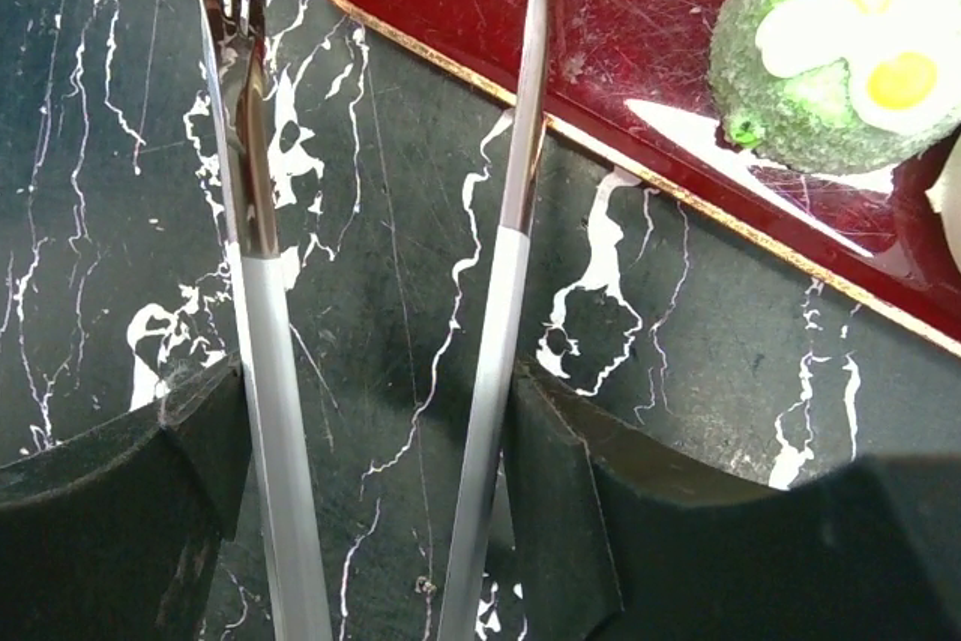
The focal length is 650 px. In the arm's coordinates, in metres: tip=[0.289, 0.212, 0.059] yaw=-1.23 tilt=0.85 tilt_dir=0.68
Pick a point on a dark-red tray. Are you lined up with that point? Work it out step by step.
Dark-red tray: pixel (613, 12)
Where the gripper would land if lowered straight down: (434, 334)
Offset right in the picture ≈ 0.048 m
Offset up in the picture ≈ 0.085 m
Picture right, in the arm's axes = (cos(yaw), sin(yaw)) = (cos(-1.23), sin(-1.23)) = (0.334, -0.942)
Picture up, in the arm's axes = (-sin(yaw), cos(yaw)) = (0.942, 0.334)
Move = offset right × picture right + offset up × picture up = 0.048 × (0.334, -0.942) + 0.085 × (0.942, 0.334) = (0.096, -0.017) m
Goal = tip + move = (0.289, 0.212) + (0.096, -0.017) = (0.385, 0.195) m
Distance to move = √(0.096² + (-0.017)²) = 0.097 m
Lined up (within 0.02 m)? 0.097 ≥ 0.02, so no
